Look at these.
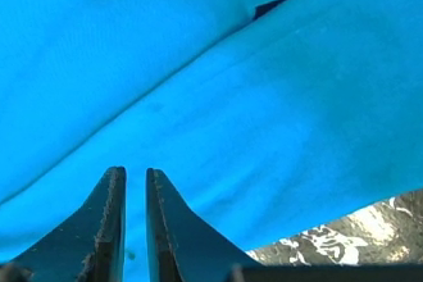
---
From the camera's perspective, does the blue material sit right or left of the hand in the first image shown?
Left
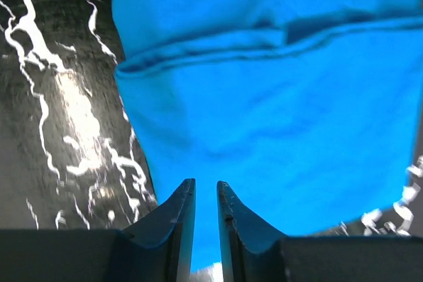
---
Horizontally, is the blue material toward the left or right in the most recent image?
Right
